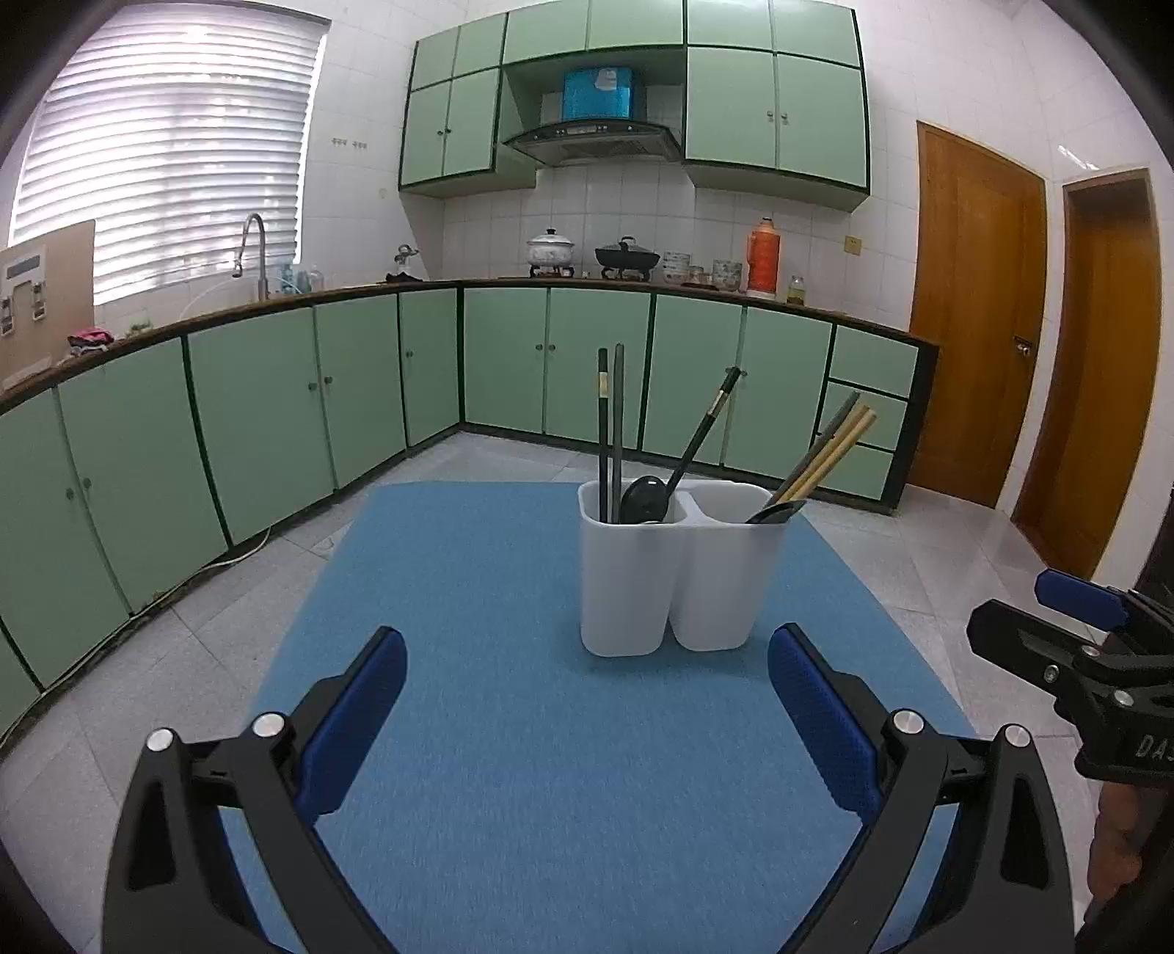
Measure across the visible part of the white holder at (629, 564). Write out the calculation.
Real size: about 6.6 cm
Edge pixels: (581, 569), (680, 567)
Size in pixels = sqrt((680 - 581)^2 + (569 - 567)^2) = 99 px
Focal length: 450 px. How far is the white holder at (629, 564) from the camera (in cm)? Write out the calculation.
Distance from the camera = focal length * real size / size in pixels = 450 * 6.6 / 99 = 30.0 cm
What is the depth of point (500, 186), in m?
1.990
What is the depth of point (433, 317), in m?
1.787
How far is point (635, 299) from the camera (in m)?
1.656
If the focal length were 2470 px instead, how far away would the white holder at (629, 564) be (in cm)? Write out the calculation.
Distance from the camera = focal length * real size / size in pixels = 2470 * 6.6 / 99 = 164.7 cm
